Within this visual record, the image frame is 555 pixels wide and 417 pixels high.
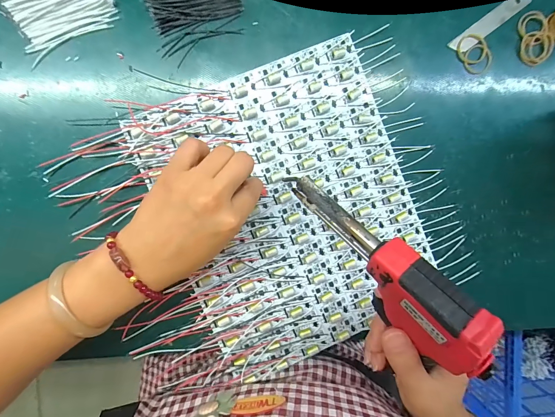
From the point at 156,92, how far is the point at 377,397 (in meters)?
0.344

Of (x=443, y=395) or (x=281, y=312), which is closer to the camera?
(x=443, y=395)

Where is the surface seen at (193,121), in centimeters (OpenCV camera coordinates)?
(-8.2, -8.5, 28.9)

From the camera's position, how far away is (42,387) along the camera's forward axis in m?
0.978

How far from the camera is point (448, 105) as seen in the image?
0.312m

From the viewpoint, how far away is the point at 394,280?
0.195 m

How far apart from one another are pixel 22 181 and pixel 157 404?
241mm

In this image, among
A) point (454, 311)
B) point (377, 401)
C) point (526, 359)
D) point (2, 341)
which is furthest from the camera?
point (526, 359)

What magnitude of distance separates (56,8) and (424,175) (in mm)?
388

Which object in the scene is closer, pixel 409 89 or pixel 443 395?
pixel 443 395

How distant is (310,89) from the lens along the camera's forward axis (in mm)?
298

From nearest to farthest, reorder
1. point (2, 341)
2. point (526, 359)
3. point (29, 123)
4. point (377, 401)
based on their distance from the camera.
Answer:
1. point (2, 341)
2. point (377, 401)
3. point (29, 123)
4. point (526, 359)

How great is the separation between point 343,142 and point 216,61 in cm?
14.9

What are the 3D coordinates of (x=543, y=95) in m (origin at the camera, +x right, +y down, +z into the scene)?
(0.289, -0.123, 0.322)

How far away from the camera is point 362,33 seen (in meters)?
0.300

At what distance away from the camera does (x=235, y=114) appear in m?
0.294

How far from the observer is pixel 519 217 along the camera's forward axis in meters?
0.331

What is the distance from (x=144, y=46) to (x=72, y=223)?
18.3 cm

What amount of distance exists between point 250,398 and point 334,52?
319 millimetres

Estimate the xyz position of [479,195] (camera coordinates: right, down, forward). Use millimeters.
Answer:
(222, -14, 325)

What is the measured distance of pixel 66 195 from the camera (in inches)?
11.01

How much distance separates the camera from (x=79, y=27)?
27.7cm

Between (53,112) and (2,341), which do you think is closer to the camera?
(2,341)
